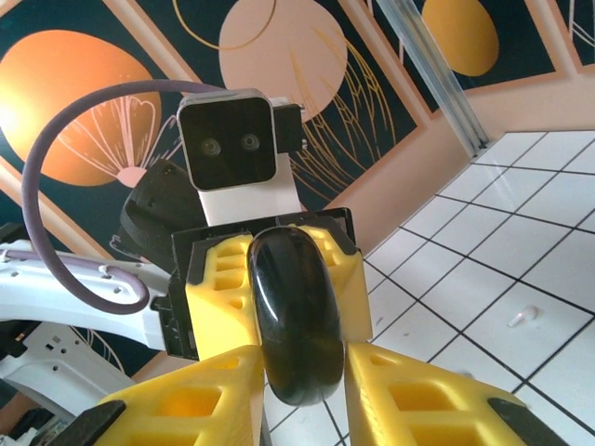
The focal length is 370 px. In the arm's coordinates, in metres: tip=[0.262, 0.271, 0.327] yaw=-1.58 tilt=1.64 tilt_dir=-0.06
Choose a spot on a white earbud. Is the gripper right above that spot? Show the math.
White earbud: at (523, 317)
Where the gripper would land: (305, 362)
Offset right in the image ≈ 0.096 m
Offset up in the image ≈ 0.282 m
Image right, in the arm's axes = (cos(yaw), sin(yaw)) = (cos(-1.58), sin(-1.58)) = (-0.009, -1.000)
Image up, in the arm's axes = (-sin(yaw), cos(yaw)) = (1.000, -0.009)
Move = offset right · image right + offset up · image up = 0.096 · (-0.009, -1.000) + 0.282 · (1.000, -0.009) = (0.281, -0.099) m
Target = tip + move = (0.262, 0.271) + (0.281, -0.099) = (0.543, 0.172) m
Length of the move = √(0.281² + (-0.099)²) = 0.298 m
Lined up (within 0.02 m)? 0.298 ≥ 0.02, so no
